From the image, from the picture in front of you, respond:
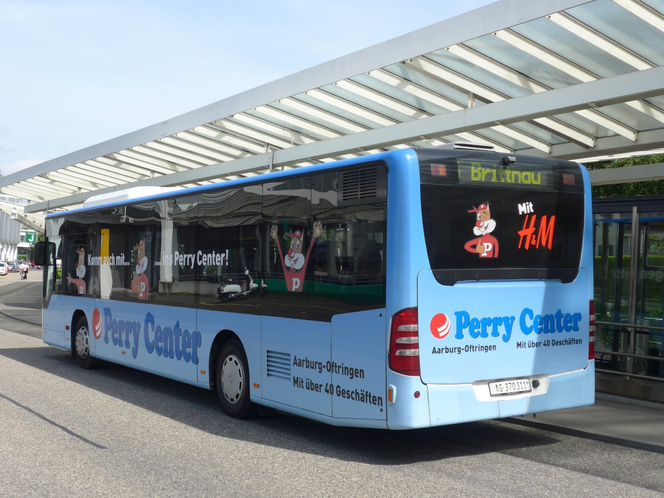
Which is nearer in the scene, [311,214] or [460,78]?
[311,214]

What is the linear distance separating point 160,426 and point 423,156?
13.6 feet

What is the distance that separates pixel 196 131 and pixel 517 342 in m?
11.4

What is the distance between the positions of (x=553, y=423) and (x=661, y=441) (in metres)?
1.19

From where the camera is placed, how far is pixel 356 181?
6.83m

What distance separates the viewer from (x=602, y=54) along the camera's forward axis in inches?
403

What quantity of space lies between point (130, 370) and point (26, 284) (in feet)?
172

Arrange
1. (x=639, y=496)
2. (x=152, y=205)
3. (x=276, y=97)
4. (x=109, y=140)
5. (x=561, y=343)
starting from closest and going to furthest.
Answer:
(x=639, y=496) → (x=561, y=343) → (x=152, y=205) → (x=276, y=97) → (x=109, y=140)

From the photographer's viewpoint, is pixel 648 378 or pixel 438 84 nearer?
pixel 648 378

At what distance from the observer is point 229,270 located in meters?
8.75

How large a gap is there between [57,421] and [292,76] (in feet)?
23.9

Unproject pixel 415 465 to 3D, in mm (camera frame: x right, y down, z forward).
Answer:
(737, 1904, 6496)

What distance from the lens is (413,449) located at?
7.22m

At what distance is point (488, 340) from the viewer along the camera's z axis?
6.67 meters

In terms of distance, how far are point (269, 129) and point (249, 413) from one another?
868cm

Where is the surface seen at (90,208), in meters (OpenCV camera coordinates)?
(-4.19, -0.71, 12.84)

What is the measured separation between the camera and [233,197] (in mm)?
8812

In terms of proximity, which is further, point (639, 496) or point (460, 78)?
point (460, 78)

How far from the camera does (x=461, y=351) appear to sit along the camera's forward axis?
21.4 feet

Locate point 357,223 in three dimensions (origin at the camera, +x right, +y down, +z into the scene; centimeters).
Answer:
(24, -24, 676)

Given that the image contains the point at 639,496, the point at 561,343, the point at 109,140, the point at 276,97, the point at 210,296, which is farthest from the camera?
the point at 109,140

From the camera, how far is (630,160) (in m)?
23.5

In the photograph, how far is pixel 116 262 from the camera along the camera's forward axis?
38.3 feet
